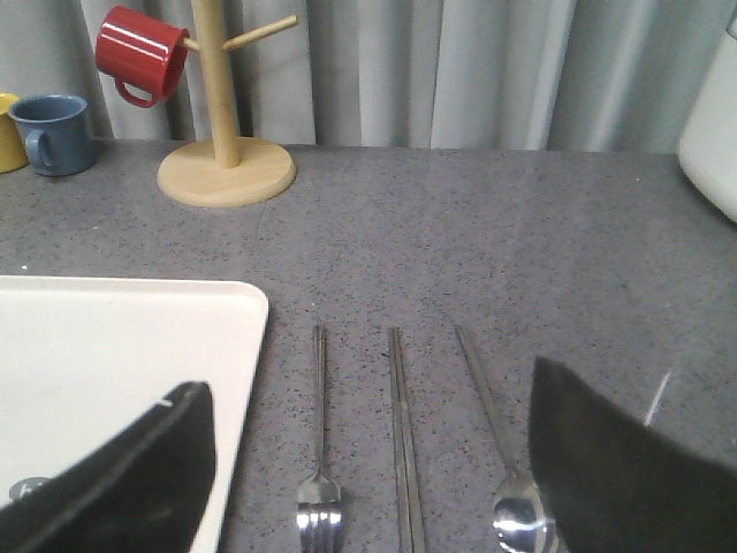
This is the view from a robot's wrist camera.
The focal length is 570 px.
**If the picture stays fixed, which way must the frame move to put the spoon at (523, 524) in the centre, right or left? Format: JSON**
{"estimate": "right"}

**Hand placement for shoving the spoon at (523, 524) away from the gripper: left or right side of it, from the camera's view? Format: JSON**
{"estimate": "left"}

